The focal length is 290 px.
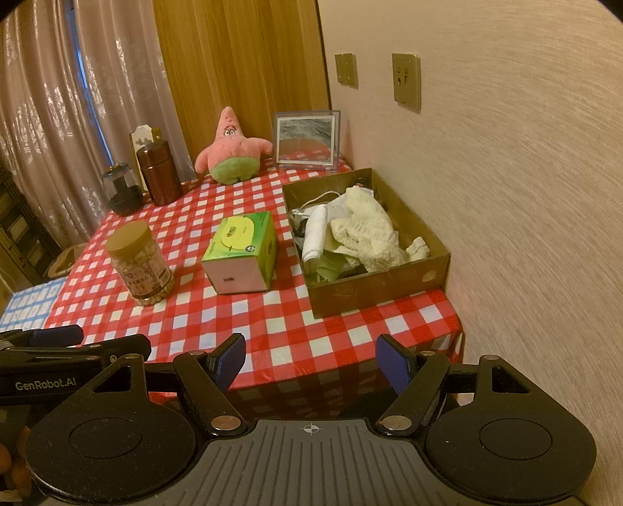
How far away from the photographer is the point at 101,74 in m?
1.145

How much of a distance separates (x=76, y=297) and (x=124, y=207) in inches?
14.75

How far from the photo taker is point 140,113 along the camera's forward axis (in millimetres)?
1380

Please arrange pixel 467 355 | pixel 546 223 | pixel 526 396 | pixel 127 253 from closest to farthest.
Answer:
1. pixel 526 396
2. pixel 546 223
3. pixel 467 355
4. pixel 127 253

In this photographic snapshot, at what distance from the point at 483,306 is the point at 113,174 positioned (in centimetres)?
100.8

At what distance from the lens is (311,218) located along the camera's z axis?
490mm

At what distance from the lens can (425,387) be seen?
3.01 inches

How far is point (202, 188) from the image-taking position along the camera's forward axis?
0.860 meters

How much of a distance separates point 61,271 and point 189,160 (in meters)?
1.649

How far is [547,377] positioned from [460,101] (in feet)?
1.035

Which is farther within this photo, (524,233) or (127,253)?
(127,253)

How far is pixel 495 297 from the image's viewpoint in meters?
0.295

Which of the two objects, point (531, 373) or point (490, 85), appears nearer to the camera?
point (490, 85)

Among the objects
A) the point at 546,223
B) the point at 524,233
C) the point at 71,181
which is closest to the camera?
the point at 546,223

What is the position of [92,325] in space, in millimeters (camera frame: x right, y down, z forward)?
(-451, 118, 471)

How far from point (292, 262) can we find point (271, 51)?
701 mm

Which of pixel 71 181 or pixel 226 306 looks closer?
pixel 226 306

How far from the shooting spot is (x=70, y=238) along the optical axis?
5.832 ft

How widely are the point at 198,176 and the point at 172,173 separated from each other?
0.485ft

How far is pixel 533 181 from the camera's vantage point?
0.646 feet

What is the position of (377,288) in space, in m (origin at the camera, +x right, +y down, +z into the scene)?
(0.093, 0.028, 0.406)

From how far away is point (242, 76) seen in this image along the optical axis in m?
0.761

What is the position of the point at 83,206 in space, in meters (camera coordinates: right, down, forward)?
(-1.702, -0.462, 1.659)
